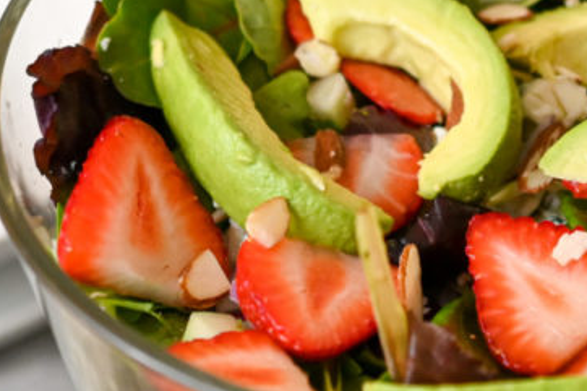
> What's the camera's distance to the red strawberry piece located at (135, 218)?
Roughly 44.5 cm
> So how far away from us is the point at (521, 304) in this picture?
Roughly 43.0 cm
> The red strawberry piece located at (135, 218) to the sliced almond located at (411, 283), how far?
Roughly 5.9 cm
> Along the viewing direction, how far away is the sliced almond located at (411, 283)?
Roughly 43.3 cm
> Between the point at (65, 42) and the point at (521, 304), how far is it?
Roughly 11.7 cm
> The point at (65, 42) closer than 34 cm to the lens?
Nope
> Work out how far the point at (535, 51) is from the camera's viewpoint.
Roughly 48.8 cm
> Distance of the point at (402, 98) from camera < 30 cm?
Nope
